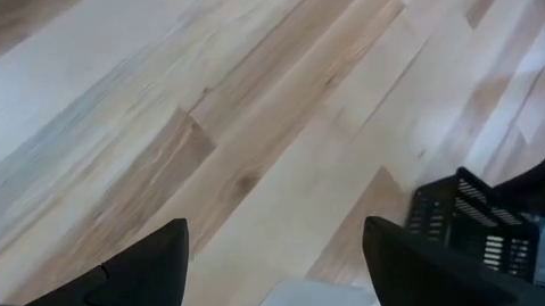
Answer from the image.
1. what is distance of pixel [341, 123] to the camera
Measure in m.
It's roughly 0.346m from the lens.
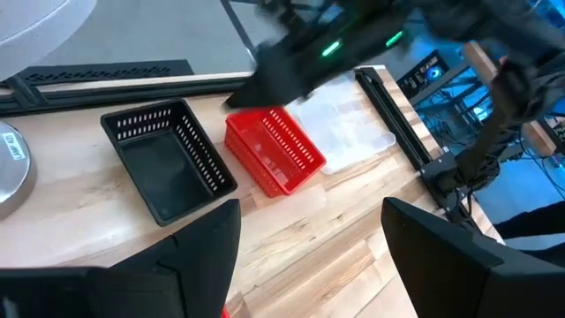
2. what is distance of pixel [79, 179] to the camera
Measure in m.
It's roughly 0.354m from the lens.
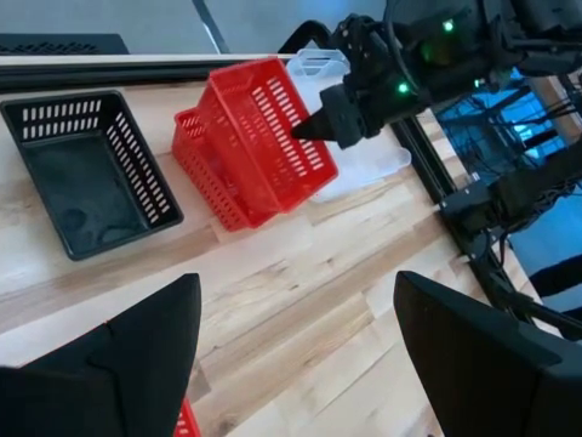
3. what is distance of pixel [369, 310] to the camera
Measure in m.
It's roughly 0.568m from the lens.
